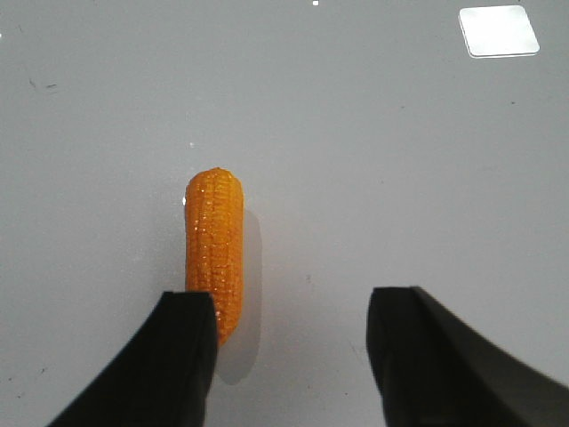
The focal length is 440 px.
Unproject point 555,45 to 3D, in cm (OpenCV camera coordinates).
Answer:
(26.9, -15.4, 43.3)

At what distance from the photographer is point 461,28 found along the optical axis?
0.452 m

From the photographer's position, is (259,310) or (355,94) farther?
(355,94)

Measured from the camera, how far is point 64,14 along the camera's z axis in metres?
0.500

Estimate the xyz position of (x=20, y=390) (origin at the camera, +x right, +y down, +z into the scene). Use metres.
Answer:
(-0.182, 0.131, 0.307)

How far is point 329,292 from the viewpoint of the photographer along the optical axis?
328 millimetres

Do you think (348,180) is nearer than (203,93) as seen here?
Yes

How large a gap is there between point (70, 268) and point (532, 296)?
34.9cm

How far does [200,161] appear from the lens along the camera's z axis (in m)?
0.392

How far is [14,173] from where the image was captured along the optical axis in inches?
15.60

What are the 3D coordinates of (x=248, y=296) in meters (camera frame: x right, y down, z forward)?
(-0.025, 0.070, 0.330)

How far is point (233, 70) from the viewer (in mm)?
443

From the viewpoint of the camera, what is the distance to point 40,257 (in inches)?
13.97

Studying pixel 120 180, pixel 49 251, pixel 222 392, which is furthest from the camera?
pixel 120 180

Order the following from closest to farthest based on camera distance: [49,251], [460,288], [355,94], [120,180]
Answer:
[460,288] → [49,251] → [120,180] → [355,94]

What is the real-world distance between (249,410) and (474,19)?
1.406 ft

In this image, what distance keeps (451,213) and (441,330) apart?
28.3 cm

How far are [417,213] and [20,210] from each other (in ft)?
1.093

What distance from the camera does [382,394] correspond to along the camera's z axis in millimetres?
102

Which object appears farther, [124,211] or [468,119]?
[468,119]

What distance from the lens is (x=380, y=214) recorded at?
14.02 inches

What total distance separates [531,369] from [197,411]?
63 mm

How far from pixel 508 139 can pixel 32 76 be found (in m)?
0.466
